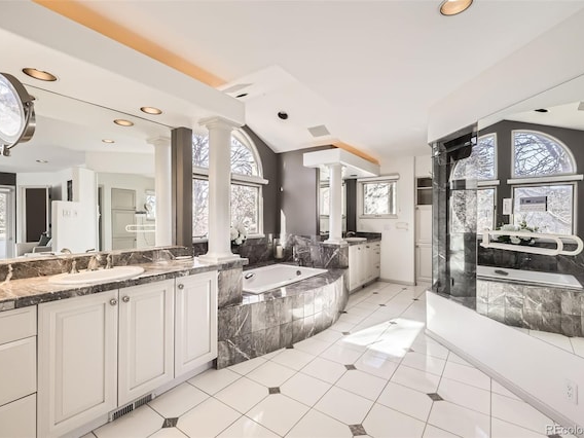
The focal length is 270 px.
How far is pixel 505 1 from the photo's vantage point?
1.83 metres

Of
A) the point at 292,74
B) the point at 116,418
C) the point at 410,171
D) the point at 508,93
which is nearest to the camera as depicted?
the point at 116,418

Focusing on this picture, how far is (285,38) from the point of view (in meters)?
2.19

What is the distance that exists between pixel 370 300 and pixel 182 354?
3299 mm

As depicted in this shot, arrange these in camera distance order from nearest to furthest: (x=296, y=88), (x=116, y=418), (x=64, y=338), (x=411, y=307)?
(x=64, y=338)
(x=116, y=418)
(x=296, y=88)
(x=411, y=307)

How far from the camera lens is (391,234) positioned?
5808 mm

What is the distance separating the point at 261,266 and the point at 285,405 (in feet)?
8.73

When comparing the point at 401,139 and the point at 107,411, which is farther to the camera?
the point at 401,139

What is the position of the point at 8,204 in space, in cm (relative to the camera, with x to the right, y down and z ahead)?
(-189, -10, 176)

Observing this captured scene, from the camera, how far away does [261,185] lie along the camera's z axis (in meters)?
5.12

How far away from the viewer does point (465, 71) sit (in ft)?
8.45

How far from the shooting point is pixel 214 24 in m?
1.97

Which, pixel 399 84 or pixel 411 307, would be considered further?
pixel 411 307

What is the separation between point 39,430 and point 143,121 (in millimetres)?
2287

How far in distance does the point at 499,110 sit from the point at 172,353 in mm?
3339

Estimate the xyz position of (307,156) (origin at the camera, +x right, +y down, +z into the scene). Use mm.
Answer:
(267, -1081, 4782)

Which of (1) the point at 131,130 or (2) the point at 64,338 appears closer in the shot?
(2) the point at 64,338

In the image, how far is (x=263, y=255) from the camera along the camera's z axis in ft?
16.5

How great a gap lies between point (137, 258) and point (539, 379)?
326 cm

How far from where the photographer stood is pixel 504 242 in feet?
8.43

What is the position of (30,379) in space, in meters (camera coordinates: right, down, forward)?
(-1.37, 0.84, 1.39)

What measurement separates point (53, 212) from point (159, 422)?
65.4 inches

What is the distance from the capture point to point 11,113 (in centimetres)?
132
